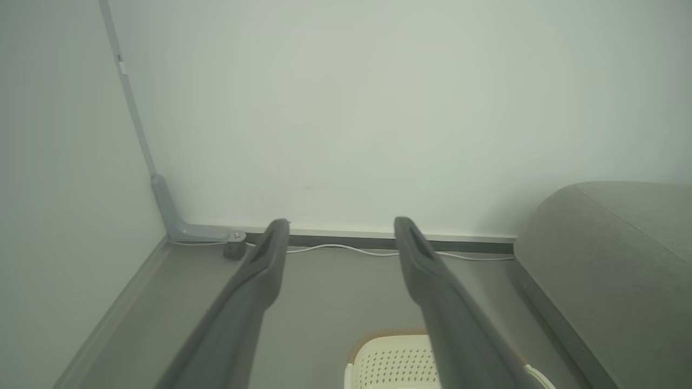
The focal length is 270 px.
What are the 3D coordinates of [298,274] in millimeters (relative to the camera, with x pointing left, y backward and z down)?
(138, -738, 195)

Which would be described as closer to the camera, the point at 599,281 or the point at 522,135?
the point at 599,281

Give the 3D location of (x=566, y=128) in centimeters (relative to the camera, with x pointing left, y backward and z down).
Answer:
(-55.4, -65.2, -19.6)

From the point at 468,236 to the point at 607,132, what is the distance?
1.483ft

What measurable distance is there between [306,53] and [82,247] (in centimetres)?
56.8

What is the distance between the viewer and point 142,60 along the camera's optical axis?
1.735 feet

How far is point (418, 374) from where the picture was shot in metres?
0.497

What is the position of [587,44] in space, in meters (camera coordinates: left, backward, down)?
(-0.521, -0.543, -0.351)

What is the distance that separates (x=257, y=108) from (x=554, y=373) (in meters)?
0.887

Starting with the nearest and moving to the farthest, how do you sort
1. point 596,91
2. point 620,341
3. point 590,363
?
point 620,341 < point 590,363 < point 596,91

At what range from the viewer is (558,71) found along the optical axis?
576 mm

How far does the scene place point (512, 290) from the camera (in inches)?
29.49

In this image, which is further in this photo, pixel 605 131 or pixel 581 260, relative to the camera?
pixel 605 131

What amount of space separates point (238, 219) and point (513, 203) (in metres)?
0.824

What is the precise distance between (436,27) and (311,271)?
2.167 ft

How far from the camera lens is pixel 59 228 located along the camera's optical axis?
1.337 feet

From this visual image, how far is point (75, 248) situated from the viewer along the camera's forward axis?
441 millimetres

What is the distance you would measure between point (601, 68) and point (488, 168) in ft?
1.066

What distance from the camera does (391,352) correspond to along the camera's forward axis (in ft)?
1.516

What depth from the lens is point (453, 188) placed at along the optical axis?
0.746 meters

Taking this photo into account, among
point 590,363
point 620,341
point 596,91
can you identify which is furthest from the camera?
point 596,91

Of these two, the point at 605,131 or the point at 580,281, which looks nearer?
the point at 580,281

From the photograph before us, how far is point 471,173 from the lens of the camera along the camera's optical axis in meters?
0.721
